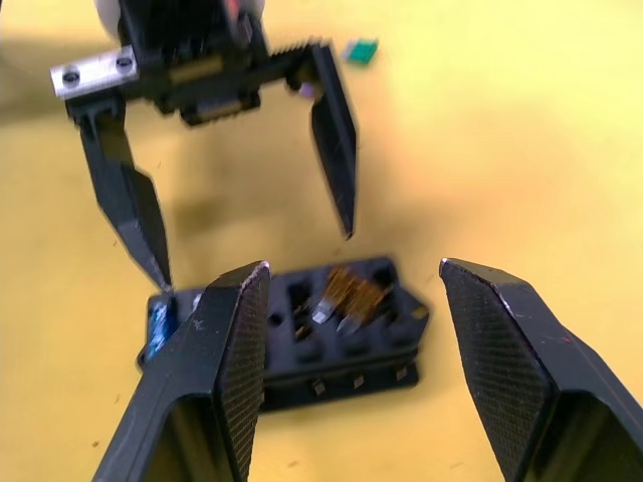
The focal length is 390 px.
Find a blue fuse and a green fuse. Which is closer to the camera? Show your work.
Blue fuse: at (162, 321), depth ≈ 13.3 cm
Green fuse: at (360, 52), depth ≈ 23.6 cm
Comparison: 13.3 < 23.6
Closer to the camera: blue fuse
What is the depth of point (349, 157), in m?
0.157
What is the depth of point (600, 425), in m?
0.055
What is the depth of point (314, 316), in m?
0.136
